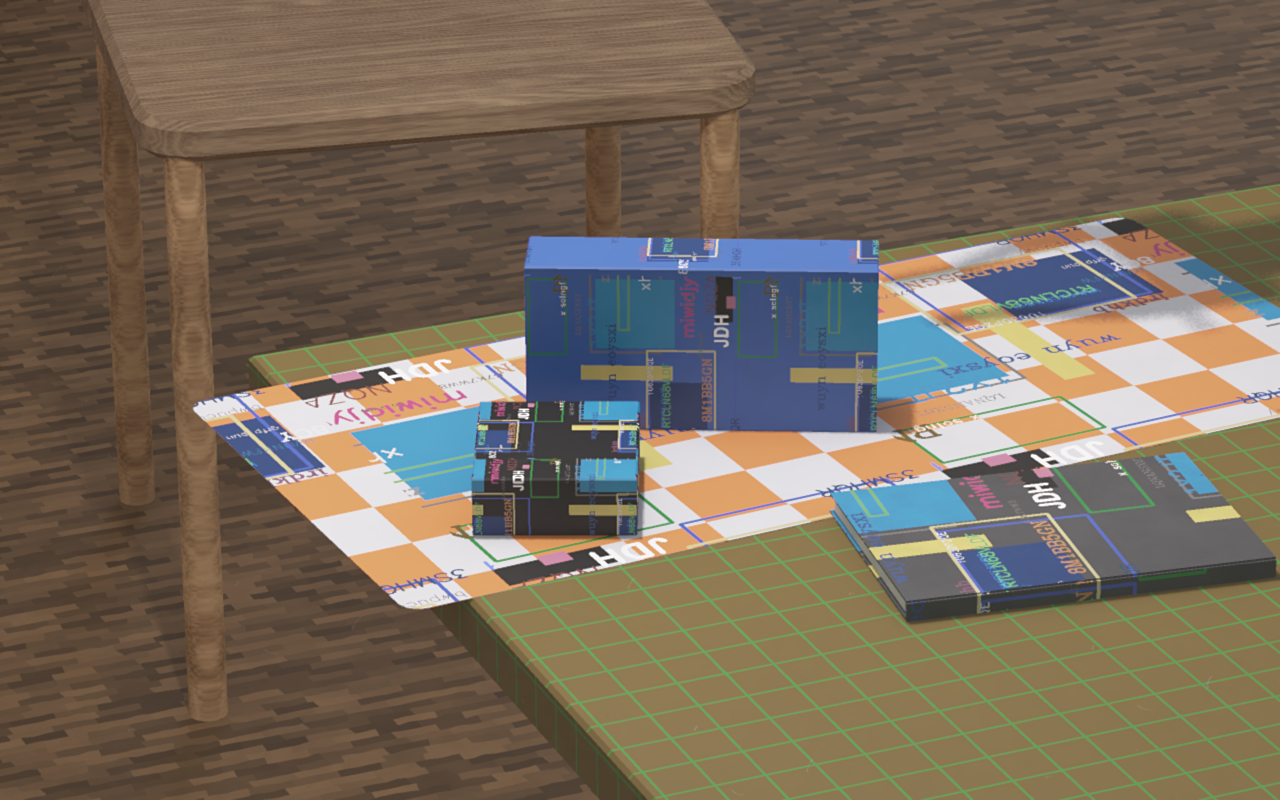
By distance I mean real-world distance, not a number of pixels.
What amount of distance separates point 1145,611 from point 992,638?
7.5cm

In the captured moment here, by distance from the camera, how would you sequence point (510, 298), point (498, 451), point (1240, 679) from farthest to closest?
point (510, 298), point (498, 451), point (1240, 679)

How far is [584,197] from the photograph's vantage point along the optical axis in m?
4.48

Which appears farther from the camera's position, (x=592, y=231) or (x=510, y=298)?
(x=510, y=298)

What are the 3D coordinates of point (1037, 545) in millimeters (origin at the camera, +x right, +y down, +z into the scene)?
(181, 66, 2231)

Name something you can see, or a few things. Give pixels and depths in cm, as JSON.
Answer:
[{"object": "book", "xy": [1049, 536], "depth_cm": 224.0}]

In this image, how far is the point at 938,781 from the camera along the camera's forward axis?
2.05 m

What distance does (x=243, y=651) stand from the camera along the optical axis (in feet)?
11.94

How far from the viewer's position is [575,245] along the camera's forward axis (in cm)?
236.9

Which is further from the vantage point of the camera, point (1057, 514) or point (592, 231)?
point (592, 231)

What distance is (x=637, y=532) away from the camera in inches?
89.25

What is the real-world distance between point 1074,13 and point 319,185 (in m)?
0.87

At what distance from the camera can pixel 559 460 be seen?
7.457 feet

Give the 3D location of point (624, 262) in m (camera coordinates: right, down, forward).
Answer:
(-0.007, -0.066, 2.348)

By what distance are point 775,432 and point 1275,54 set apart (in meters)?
2.54

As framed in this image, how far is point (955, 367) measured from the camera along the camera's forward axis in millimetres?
2444

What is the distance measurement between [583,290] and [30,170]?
227.5cm

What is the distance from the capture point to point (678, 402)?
236.9 centimetres
